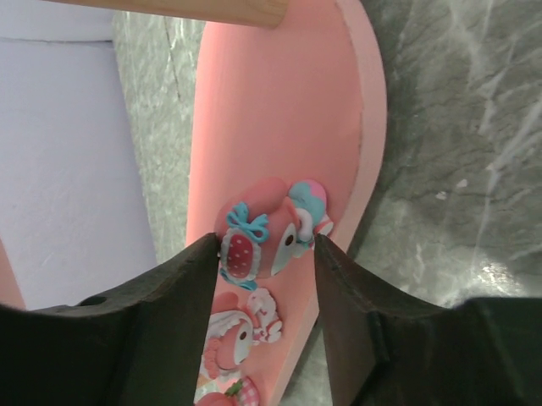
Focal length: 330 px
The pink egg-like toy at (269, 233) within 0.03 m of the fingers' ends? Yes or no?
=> Yes.
